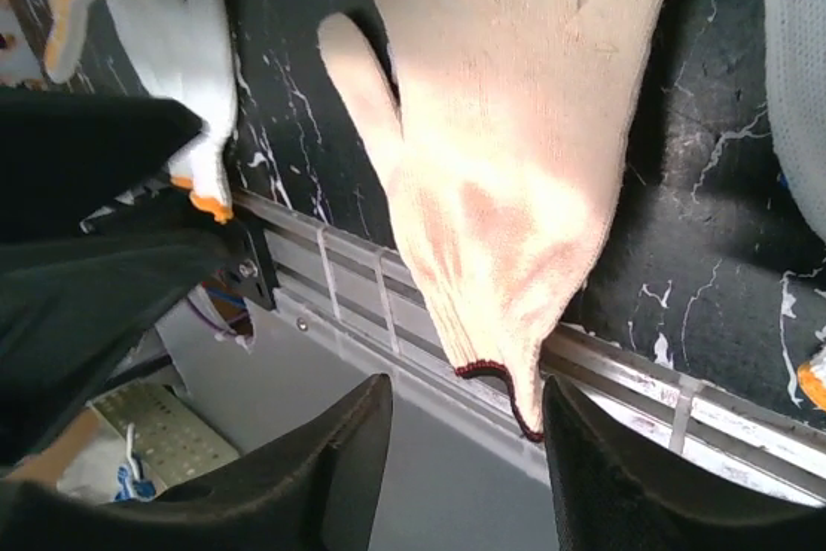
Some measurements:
Is the gap between the fingertips and the cream glove at (521, 43) smaller than 18 centimetres? (yes/no)
Answer: yes
